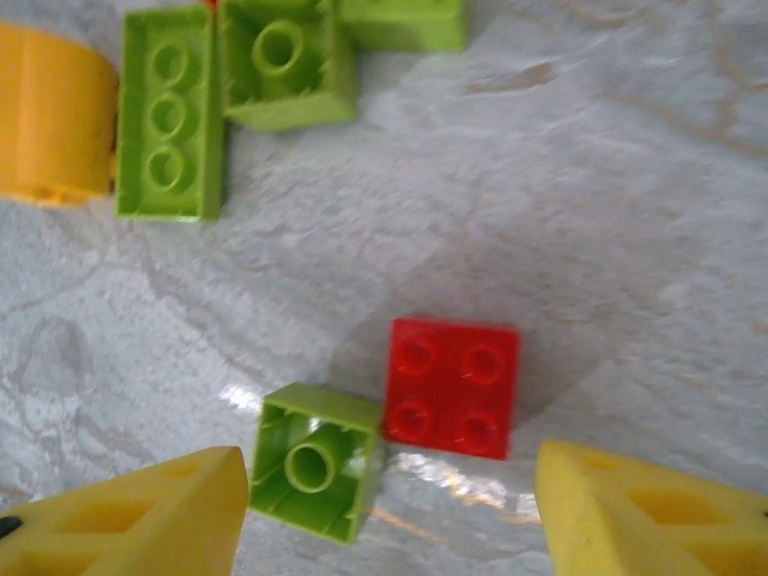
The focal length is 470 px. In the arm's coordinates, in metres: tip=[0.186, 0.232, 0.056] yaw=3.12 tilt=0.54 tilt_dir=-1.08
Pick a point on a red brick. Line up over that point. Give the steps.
Red brick: at (454, 387)
Going straight down, the gripper lands at: (414, 435)
Offset right in the image ≈ 0.009 m
Offset up in the image ≈ 0.012 m
Image right, in the arm's axes = (cos(yaw), sin(yaw)) = (cos(3.12), sin(3.12)) = (-1.000, 0.022)
Image up, in the arm's axes = (-sin(yaw), cos(yaw)) = (-0.022, -1.000)
Move = offset right × image right + offset up × image up = 0.009 × (-1.000, 0.022) + 0.012 × (-0.022, -1.000) = (-0.009, -0.012) m
Goal = tip + move = (0.186, 0.232) + (-0.009, -0.012) = (0.177, 0.220) m
Distance to move = √((-0.009)² + (-0.012)²) = 0.015 m
Already lined up (within 0.02 m)? 0.015 < 0.02, so yes
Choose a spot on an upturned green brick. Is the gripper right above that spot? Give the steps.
Upturned green brick: at (315, 462)
Going straight down, the gripper lands at: (414, 435)
Offset right in the image ≈ -0.030 m
Offset up in the image ≈ -0.011 m
Image right, in the arm's axes = (cos(yaw), sin(yaw)) = (cos(3.12), sin(3.12)) = (-1.000, 0.022)
Image up, in the arm's axes = (-sin(yaw), cos(yaw)) = (-0.022, -1.000)
Move = offset right × image right + offset up × image up = -0.030 × (-1.000, 0.022) + (-0.011) × (-0.022, -1.000) = (0.030, 0.010) m
Goal = tip + move = (0.186, 0.232) + (0.030, 0.010) = (0.216, 0.242) m
Distance to move = √(0.030² + 0.010²) = 0.032 m
Lined up (within 0.02 m)? 0.032 ≥ 0.02, so no
